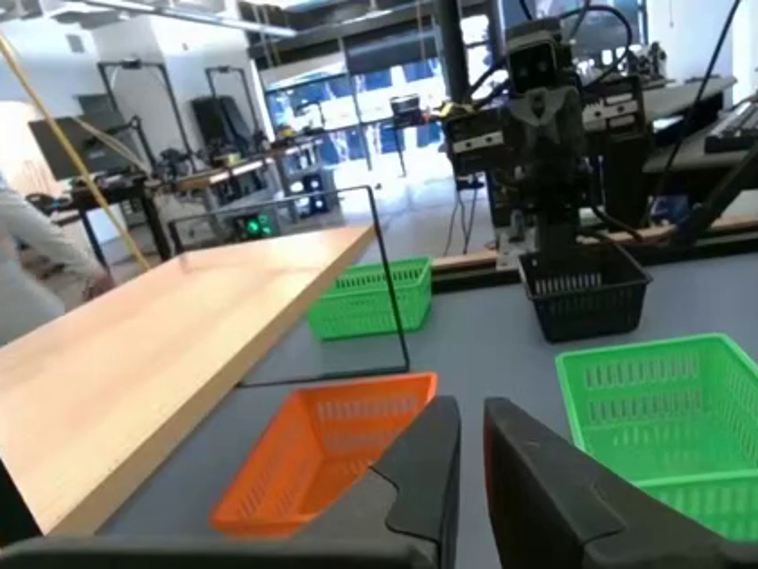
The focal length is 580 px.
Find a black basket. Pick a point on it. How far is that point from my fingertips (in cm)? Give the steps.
Where the fingertips would meet: at (467, 430), depth ≈ 11.0 cm
Black basket: at (602, 304), depth ≈ 53.8 cm
Ahead = object depth − fingertip depth = 53.8 − 11.0 = 42.8 cm
Right of the fingertips ≈ 16.5 cm
Down from the fingertips ≈ -4.2 cm
Straight-line distance = √(ahead² + right² + down²) = √(42.8² + 16.5² + (-4.2)²) = 46.1 cm
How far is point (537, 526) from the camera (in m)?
0.07
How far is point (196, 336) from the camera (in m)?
0.31
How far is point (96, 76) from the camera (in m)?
3.74
